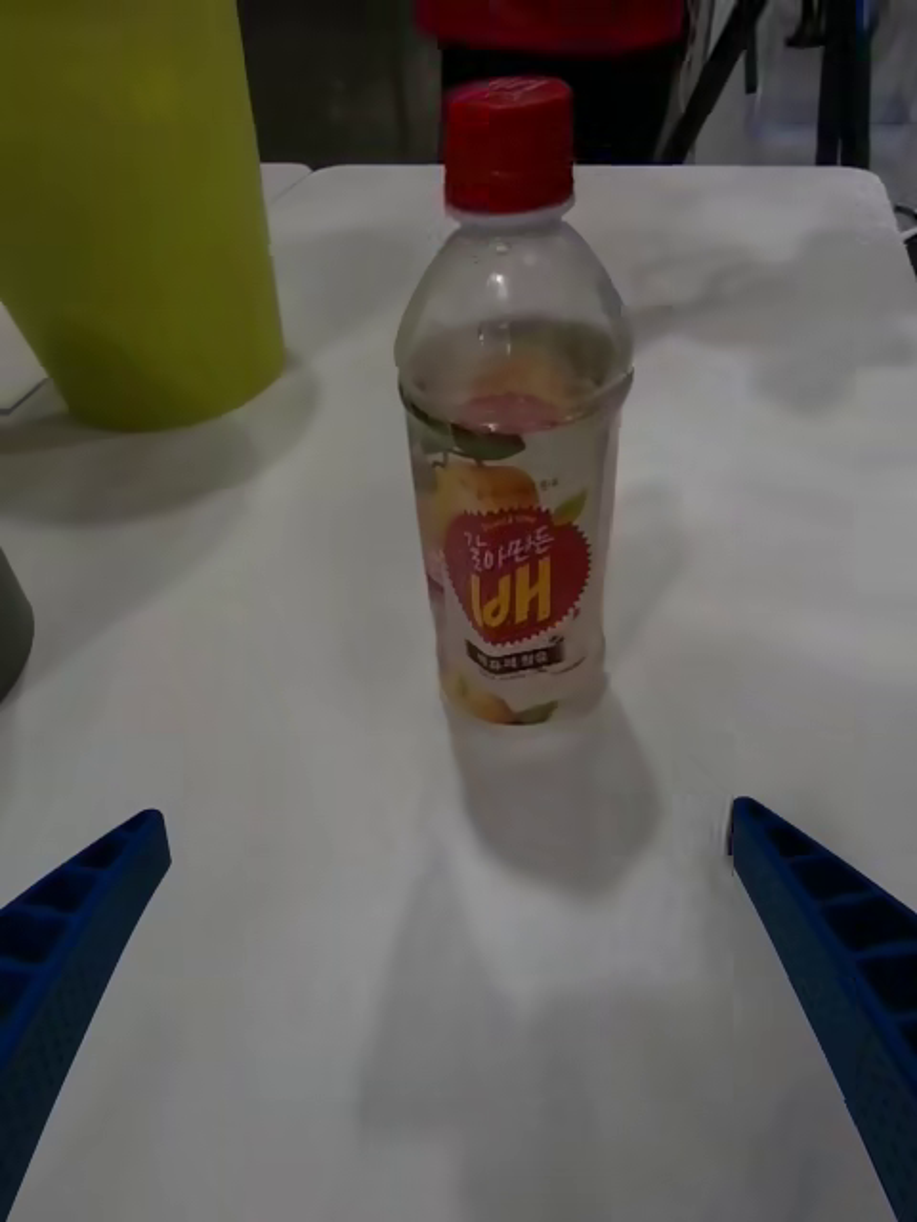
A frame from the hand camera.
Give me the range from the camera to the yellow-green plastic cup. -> 16.0 inches
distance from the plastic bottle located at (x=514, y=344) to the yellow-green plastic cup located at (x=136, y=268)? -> 12.3 inches
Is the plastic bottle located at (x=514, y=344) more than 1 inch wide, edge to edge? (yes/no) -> yes
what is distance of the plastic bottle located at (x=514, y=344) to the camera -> 7.5 inches
